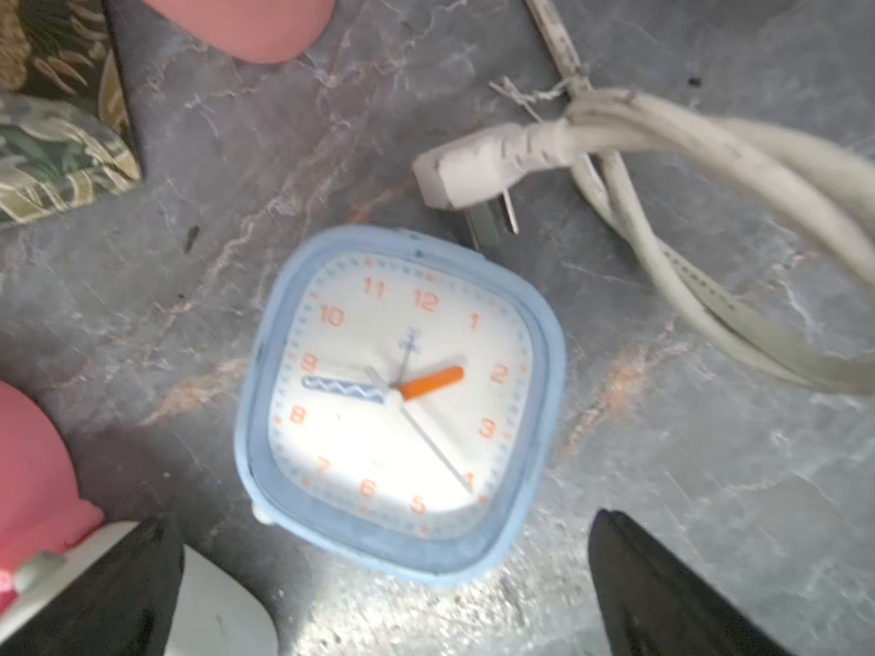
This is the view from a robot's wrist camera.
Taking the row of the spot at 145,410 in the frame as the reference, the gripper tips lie below it.
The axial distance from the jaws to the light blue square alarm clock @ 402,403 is 4.4 centimeters.
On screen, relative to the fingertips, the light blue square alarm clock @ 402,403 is higher.
